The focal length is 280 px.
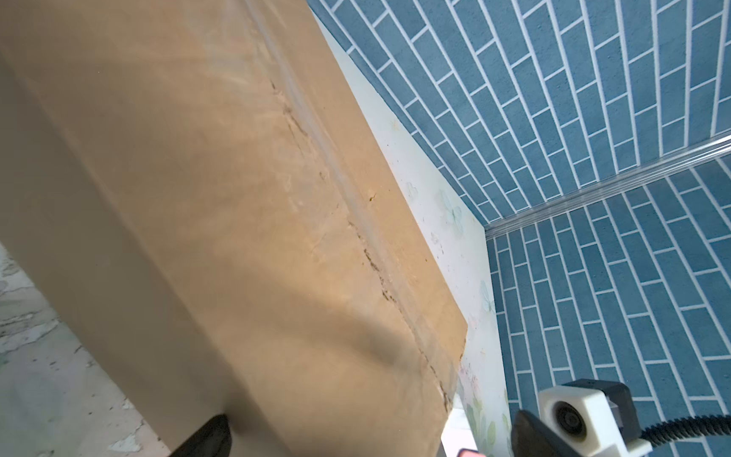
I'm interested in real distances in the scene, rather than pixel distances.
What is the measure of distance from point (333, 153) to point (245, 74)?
0.04 metres

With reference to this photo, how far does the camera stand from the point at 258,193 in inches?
3.74

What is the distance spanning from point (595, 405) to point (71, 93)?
0.760ft

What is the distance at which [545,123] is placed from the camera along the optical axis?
2.173 ft

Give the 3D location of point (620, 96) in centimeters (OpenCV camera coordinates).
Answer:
(51.9, -24.7, 60.4)

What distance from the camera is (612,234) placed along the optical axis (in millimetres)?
710

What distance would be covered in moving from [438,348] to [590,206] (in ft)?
2.85

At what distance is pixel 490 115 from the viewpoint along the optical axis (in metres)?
0.66

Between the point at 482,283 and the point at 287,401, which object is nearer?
the point at 287,401

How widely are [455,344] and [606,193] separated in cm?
85.7

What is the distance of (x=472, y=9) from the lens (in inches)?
20.65

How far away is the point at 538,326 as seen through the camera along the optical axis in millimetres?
718

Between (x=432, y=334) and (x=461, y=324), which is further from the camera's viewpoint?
(x=461, y=324)

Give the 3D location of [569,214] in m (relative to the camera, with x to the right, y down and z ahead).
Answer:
(0.578, -0.032, 0.808)

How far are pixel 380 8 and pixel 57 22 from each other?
56.8cm

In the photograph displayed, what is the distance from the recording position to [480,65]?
58.8 centimetres

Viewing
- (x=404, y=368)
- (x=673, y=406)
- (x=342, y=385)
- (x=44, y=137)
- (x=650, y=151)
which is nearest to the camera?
(x=44, y=137)

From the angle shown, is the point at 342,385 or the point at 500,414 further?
the point at 500,414

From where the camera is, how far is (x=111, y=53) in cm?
7.9

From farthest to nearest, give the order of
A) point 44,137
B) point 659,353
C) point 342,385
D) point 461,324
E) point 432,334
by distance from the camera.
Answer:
point 659,353
point 461,324
point 432,334
point 342,385
point 44,137

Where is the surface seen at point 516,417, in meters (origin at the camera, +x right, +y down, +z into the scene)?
(0.048, 0.056, 0.084)

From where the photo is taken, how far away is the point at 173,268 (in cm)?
7.3

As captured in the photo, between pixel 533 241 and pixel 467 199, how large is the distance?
0.750 ft
